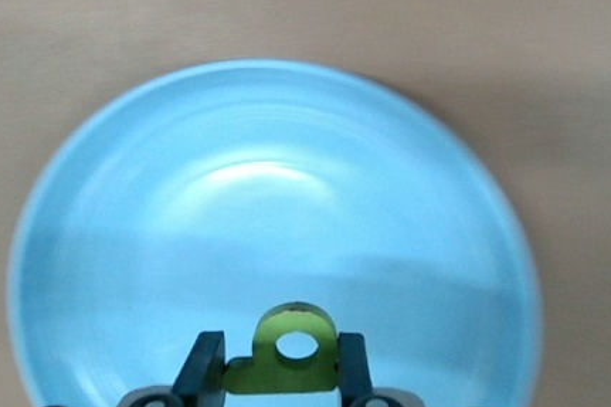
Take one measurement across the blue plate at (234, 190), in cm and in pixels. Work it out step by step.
Real size ≈ 18.8 cm
Opposite edges: (15, 240), (525, 242)
Size in the image = √((525 - 15)² + (242 - 240)²) = 510 px
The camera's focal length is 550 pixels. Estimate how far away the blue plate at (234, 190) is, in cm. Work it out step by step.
Distance = focal length × real size / size in the image = 550 × 18.8 / 510 = 20.3 cm
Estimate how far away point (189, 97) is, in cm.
20.4
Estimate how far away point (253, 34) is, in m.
0.21
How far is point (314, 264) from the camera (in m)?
0.22
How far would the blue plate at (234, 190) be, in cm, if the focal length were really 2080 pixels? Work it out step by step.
Distance = focal length × real size / size in the image = 2080 × 18.8 / 510 = 76.7 cm
